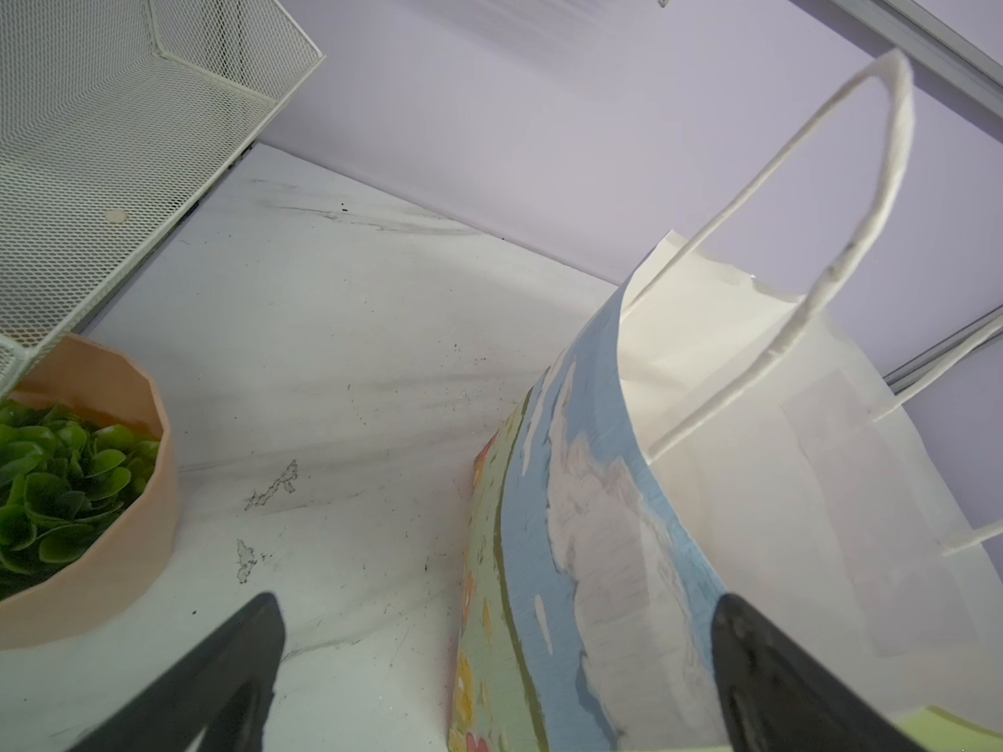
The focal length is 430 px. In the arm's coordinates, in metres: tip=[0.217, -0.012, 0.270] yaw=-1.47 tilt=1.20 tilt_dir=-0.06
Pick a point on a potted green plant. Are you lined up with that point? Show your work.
Potted green plant: at (34, 513)
Going straight down, the gripper lands at: (358, 712)
Error right in the picture: about -0.161 m
Error up in the picture: about 0.052 m
Picture right, in the arm's axes = (cos(yaw), sin(yaw)) = (cos(-1.47), sin(-1.47)) = (0.101, -0.995)
Picture up, in the arm's axes = (-sin(yaw), cos(yaw)) = (0.995, 0.101)
Move = error right * picture right + error up * picture up = -0.161 * (0.101, -0.995) + 0.052 * (0.995, 0.101) = (0.035, 0.165) m
Target = tip + move = (0.217, -0.012) + (0.035, 0.165) = (0.252, 0.153) m
Distance to move = sqrt(0.035^2 + 0.165^2) = 0.169 m
Lined up (within 0.02 m)? 0.169 >= 0.02, so no
